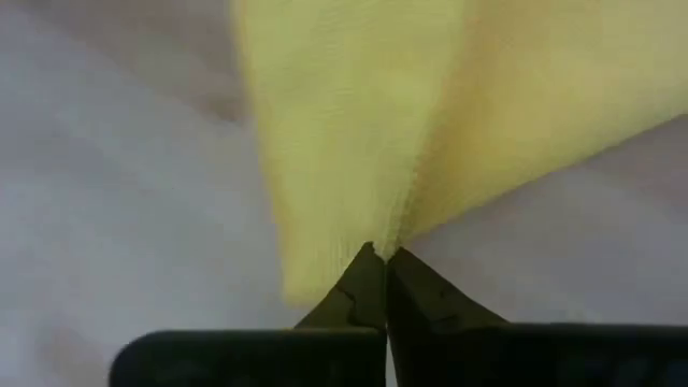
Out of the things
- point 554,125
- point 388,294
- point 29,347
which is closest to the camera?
point 388,294

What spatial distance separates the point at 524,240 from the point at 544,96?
4.6 centimetres

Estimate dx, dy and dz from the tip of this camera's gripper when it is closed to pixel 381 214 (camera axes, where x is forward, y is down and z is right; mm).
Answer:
(14, -12, 2)

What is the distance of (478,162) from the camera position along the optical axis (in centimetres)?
11.3

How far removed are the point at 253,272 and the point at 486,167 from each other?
9.6cm

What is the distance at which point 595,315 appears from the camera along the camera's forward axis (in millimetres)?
112

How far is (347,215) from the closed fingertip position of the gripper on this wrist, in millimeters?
23

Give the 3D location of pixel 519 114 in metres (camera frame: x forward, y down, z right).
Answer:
(0.109, -0.025, 0.055)

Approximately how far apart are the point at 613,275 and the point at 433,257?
5.6cm

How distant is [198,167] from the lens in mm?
138

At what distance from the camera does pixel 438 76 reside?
11.2cm

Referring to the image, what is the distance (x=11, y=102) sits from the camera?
0.16 m

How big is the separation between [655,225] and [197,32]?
0.17 m

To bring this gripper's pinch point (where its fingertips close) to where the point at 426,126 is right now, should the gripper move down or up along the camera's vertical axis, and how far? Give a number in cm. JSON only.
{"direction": "up", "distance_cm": 4.1}

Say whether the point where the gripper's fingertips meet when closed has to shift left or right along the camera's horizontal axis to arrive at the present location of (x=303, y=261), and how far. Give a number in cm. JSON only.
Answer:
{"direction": "left", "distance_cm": 2.7}

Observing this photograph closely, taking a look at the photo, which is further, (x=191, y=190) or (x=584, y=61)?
(x=191, y=190)

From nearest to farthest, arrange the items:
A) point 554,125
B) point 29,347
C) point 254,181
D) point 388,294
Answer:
point 388,294 < point 554,125 < point 254,181 < point 29,347

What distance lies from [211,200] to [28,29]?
0.363 ft

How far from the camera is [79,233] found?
15.8cm

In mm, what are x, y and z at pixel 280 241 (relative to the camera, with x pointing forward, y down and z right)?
(135, 18, -26)

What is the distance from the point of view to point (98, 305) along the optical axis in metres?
0.16

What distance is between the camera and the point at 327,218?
5.05 inches

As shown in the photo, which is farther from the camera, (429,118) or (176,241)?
(176,241)

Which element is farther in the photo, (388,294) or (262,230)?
(262,230)

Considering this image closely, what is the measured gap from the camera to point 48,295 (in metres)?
0.17

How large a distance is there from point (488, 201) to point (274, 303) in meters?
0.09

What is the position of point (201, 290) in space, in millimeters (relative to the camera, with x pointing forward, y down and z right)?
(147, 41, -61)
